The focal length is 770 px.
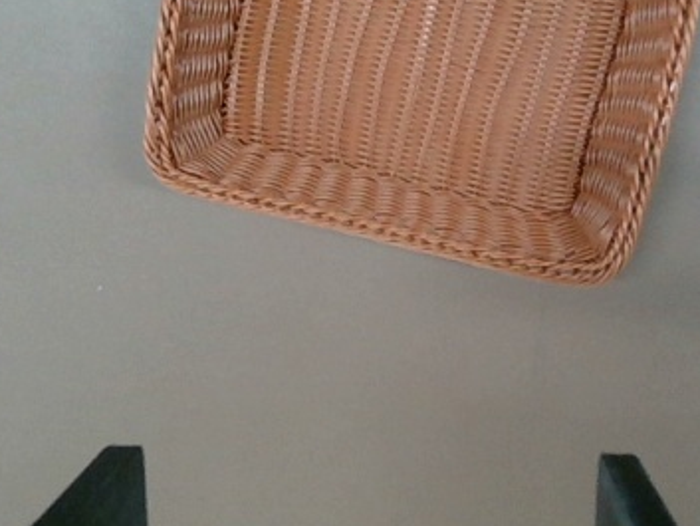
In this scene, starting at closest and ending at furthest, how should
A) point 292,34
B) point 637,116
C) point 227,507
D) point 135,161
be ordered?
1. point 637,116
2. point 292,34
3. point 135,161
4. point 227,507

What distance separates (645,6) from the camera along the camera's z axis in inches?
19.84

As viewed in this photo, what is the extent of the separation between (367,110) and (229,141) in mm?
107

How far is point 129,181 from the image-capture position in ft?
1.988

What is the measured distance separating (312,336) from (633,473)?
490mm

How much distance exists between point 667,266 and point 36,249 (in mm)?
494

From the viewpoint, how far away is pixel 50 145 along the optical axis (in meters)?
0.606

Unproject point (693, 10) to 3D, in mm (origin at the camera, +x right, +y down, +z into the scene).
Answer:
(219, -161, 463)

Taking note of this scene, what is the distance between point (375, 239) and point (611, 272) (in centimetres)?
16.5

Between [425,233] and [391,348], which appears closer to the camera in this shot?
[425,233]

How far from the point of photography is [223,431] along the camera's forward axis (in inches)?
25.64

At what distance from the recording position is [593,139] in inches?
21.68

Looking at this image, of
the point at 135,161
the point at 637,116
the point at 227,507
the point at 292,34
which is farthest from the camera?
the point at 227,507

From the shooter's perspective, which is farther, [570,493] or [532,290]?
[570,493]

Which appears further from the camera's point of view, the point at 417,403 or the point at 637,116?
the point at 417,403

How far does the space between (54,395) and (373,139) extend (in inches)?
13.25

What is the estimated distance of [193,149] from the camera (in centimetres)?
55.8

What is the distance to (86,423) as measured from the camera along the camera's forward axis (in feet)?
2.171

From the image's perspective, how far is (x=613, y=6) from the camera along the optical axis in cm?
52.8

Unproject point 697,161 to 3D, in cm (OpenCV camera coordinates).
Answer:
(26.2, -7.6, 55.5)

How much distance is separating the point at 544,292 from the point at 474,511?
195 millimetres

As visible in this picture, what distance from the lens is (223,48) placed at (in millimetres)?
561

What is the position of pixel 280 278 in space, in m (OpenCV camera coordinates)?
(-0.053, 0.011, 0.613)
